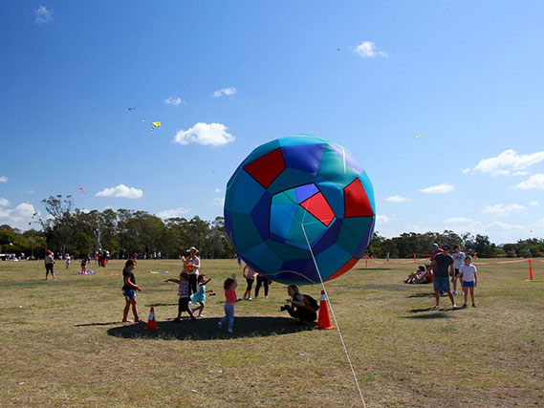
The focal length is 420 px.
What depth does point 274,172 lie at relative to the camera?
8.59 metres

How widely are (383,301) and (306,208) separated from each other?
4493 millimetres

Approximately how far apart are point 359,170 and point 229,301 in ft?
13.2

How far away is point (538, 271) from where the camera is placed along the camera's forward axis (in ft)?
84.9

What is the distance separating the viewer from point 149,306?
12.2 metres

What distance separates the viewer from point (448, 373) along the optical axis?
542 cm

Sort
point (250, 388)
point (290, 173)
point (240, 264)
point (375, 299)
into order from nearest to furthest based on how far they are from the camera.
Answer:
point (250, 388), point (290, 173), point (375, 299), point (240, 264)

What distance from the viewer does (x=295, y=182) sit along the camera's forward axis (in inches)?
333

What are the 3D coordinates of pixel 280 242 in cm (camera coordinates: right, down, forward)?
(18, 80, 869)

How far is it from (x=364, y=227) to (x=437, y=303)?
3788mm

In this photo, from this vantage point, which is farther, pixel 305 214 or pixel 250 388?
pixel 305 214

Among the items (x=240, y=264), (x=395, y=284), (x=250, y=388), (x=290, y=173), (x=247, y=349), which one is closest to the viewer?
(x=250, y=388)

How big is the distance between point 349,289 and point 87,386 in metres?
12.3

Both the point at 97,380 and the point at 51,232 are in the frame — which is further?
the point at 51,232

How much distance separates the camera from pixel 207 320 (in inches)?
387

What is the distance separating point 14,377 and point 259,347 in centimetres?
351

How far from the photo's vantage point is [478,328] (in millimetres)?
8208

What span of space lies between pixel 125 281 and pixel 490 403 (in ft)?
24.8

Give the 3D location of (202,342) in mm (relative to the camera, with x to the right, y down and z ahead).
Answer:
(-1246, 2481, 7436)

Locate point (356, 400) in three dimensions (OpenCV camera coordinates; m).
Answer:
(0.92, 2.14, 4.50)

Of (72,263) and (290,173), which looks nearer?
(290,173)

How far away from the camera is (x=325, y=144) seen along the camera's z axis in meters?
9.12

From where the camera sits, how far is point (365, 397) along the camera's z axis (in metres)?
4.58
